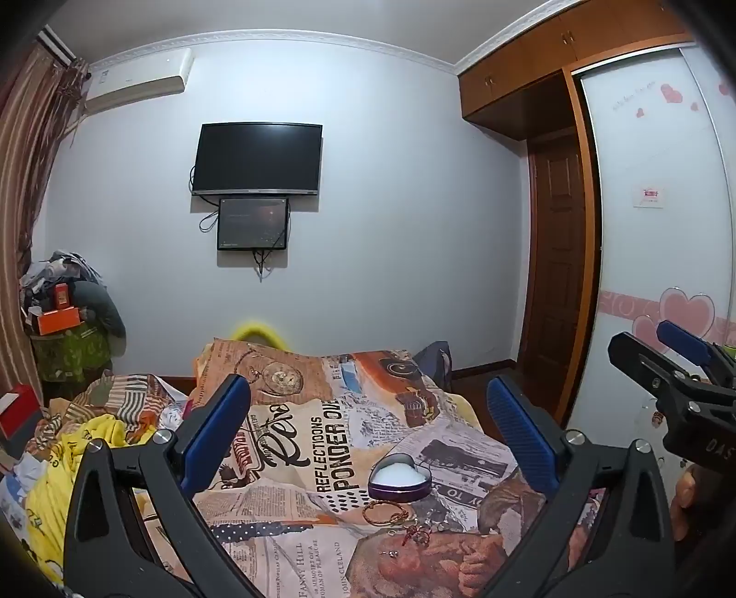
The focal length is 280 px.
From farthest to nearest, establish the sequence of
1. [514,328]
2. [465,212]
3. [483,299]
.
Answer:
[514,328] > [483,299] > [465,212]

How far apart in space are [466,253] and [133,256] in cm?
222.2

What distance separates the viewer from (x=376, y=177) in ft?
5.427

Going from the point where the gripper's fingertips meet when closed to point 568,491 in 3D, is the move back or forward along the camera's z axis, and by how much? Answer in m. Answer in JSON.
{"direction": "back", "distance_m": 0.087}

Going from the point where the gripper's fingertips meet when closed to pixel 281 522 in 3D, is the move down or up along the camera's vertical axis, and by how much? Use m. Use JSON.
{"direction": "down", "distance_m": 0.257}

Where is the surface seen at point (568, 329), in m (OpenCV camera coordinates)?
(1.452, 0.235, 1.678)

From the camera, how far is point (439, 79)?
5.519 ft

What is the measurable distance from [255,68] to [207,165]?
2.537 feet

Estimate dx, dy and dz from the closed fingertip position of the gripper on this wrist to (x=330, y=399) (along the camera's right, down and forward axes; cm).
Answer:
(-11.1, 25.7, 63.3)

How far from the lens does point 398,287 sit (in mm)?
1808

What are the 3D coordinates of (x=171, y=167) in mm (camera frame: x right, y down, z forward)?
(-1165, -761, 1238)

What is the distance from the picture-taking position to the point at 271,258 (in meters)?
1.530

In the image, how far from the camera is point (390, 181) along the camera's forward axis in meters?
1.686

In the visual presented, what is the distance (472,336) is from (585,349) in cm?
107.9

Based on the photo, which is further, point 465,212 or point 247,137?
point 465,212

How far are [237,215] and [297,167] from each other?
42.7cm

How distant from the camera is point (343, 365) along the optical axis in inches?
40.50

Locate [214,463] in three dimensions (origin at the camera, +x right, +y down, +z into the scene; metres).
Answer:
(-0.051, 0.055, 0.072)

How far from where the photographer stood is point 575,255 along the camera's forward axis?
162.2 centimetres

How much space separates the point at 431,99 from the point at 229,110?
1406 mm

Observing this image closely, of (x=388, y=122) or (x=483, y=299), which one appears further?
(x=483, y=299)

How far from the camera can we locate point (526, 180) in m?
2.004

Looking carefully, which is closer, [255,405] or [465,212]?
[255,405]

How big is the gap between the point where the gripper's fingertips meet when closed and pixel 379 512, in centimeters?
34.9

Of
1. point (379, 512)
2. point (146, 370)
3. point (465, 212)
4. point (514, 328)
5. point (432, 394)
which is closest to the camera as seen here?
point (379, 512)

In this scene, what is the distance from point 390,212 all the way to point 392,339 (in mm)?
816

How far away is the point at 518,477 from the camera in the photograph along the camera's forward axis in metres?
0.367
